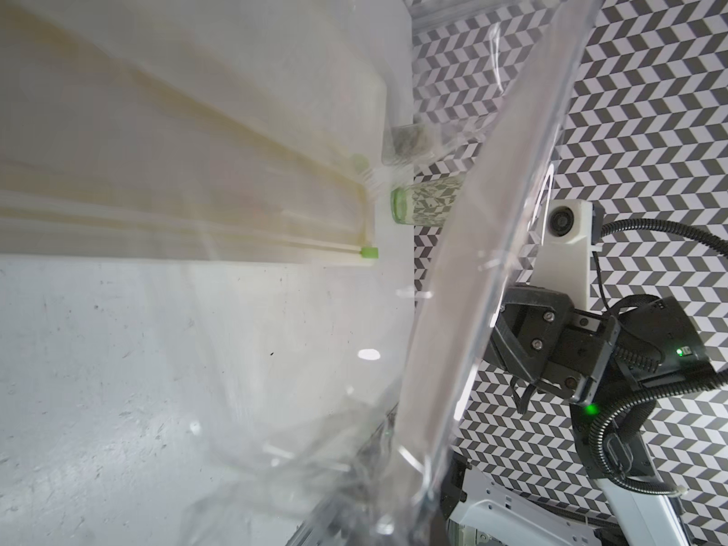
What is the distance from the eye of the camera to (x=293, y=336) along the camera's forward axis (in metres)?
0.36

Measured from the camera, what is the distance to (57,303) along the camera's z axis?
0.556ft

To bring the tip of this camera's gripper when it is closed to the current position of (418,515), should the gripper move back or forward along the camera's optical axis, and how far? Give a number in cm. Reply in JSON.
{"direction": "back", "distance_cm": 2.8}

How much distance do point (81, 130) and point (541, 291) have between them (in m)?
0.30

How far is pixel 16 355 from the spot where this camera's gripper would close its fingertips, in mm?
189

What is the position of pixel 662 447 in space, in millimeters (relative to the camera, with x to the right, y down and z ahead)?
(590, 323, 586)

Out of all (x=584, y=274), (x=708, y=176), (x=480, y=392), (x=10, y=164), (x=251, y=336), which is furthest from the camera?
(x=480, y=392)

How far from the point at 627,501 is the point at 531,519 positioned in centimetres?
14.8

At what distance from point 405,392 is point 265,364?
252 millimetres

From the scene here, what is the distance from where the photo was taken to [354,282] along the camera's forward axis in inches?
19.34

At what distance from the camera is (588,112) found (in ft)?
1.92

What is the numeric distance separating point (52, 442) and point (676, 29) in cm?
91.8

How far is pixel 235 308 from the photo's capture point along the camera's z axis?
0.28 metres

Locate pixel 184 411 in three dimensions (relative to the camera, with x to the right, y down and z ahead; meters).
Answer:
(-0.142, 0.103, 0.240)

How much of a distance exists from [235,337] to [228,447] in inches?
3.71

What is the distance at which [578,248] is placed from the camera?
0.23 metres

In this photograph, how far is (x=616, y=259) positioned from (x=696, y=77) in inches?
11.95

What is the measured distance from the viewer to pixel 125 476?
20.3 centimetres

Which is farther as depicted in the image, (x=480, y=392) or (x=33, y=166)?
(x=480, y=392)

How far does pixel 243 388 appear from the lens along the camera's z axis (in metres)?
0.29

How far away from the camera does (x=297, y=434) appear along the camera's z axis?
371 mm

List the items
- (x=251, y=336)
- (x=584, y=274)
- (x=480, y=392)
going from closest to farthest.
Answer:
1. (x=584, y=274)
2. (x=251, y=336)
3. (x=480, y=392)

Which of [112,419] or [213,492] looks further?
[213,492]

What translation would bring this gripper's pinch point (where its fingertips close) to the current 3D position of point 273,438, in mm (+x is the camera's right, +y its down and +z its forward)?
(-101, 118, 239)

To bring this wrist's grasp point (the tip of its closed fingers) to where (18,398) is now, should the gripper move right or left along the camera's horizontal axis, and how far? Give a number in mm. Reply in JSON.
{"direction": "left", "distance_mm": 178}

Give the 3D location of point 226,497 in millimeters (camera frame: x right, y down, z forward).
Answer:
(-127, 193, 276)

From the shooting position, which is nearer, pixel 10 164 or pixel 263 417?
pixel 10 164
